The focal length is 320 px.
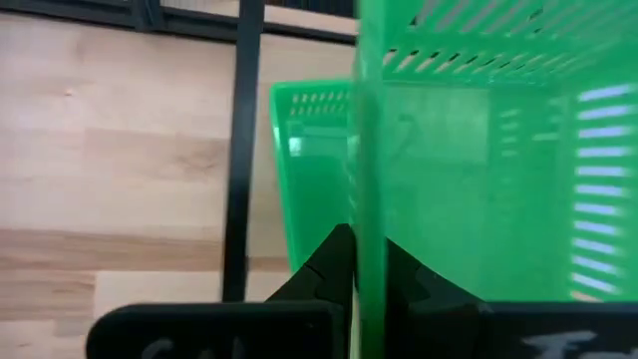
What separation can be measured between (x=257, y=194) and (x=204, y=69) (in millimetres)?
136

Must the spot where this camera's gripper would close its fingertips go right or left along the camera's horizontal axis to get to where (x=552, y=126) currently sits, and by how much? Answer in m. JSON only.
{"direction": "right", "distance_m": 0.122}

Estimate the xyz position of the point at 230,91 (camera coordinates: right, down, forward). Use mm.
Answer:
(-91, -91, 320)

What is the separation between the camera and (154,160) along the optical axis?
1.004 feet

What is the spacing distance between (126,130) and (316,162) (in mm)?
183

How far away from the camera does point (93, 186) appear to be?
29.5 cm

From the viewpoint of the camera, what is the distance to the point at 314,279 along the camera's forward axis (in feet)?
0.222

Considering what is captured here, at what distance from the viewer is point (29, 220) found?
0.285m

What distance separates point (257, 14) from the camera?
0.149m

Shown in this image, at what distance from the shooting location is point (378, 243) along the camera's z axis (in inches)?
2.78

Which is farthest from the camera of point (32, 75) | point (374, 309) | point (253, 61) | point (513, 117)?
point (32, 75)

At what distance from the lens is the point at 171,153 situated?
30.9 centimetres

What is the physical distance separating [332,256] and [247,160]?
82mm

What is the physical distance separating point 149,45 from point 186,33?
3.9 cm

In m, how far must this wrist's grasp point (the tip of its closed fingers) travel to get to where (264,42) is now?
0.235

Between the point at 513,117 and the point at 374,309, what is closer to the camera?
the point at 374,309

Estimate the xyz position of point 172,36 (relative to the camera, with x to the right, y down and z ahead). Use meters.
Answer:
(-0.144, -0.141, 0.308)

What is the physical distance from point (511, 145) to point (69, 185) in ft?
1.169

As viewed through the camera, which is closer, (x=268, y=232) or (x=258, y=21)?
(x=258, y=21)

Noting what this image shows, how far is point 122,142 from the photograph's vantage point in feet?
0.984

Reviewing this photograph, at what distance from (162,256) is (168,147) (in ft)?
0.345

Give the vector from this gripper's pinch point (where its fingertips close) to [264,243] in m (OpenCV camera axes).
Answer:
(-0.068, 0.043, 0.218)

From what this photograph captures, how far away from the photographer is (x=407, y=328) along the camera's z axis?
0.191 ft

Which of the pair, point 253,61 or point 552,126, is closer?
point 253,61

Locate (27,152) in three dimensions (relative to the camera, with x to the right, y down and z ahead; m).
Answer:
(-0.263, -0.027, 0.285)

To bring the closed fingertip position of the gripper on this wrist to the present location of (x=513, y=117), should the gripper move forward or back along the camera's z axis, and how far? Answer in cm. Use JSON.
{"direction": "forward", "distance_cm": 7.2}

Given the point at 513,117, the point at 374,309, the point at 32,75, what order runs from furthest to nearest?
the point at 32,75, the point at 513,117, the point at 374,309
